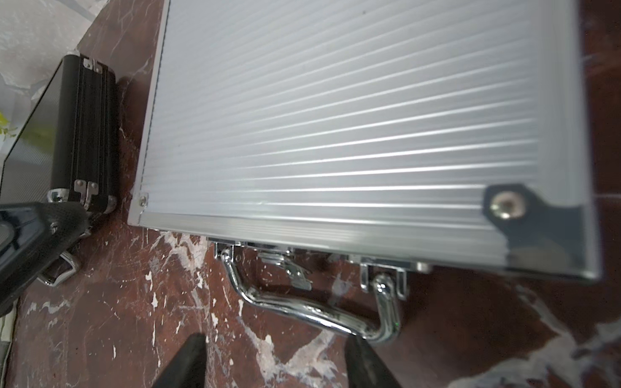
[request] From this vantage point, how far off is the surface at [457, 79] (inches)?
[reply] 3.5in
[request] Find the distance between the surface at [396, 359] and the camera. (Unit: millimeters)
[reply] 142mm
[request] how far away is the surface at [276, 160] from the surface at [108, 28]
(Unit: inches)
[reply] 20.1in
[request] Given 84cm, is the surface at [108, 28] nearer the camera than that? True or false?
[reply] True
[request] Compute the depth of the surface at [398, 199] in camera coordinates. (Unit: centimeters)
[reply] 9.1cm
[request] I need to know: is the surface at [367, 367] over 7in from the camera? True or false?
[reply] False
